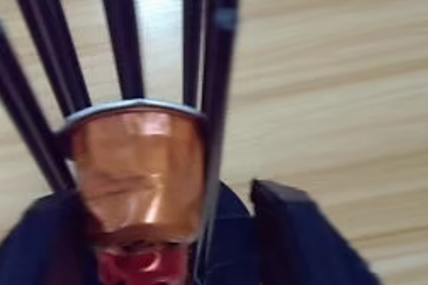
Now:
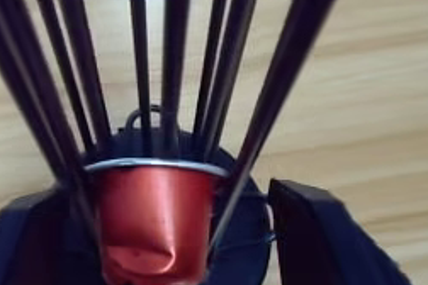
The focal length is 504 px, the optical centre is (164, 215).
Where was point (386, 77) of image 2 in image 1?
[364, 106]
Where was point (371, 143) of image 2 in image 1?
[352, 167]
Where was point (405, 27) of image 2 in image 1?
[380, 61]
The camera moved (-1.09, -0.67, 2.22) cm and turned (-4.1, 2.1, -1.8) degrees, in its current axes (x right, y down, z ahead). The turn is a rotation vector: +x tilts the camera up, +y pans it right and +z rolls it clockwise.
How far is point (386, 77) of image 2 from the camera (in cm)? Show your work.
Same point in image 1: (364, 106)
Lens distortion: small
Corrected for the turn = (364, 106) rotated by (4.1, -2.1, 1.8) degrees = (350, 76)
Parallax in x = 350 − 386 = -36 px
Pixels from centre = 350 − 164 = 186 px
Depth = (focal length × move right − pixels from centre × move ahead) / parallax = (504 × (-1.09) − 186 × 2.22) / (-36) = (-549.36 − 412.92) / (-36) = -962.28 / (-36) = 26.7 cm
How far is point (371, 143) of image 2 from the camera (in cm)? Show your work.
Same point in image 1: (352, 167)
Lens distortion: small
Corrected for the turn = (352, 167) rotated by (4.1, -2.1, 1.8) degrees = (335, 137)
Parallax in x = 335 − 371 = -36 px
Pixels from centre = 335 − 164 = 171 px
Depth = (focal length × move right − pixels from centre × move ahead) / parallax = (504 × (-1.09) − 171 × 2.22) / (-36) = (-549.36 − 379.62) / (-36) = -928.98 / (-36) = 25.8 cm
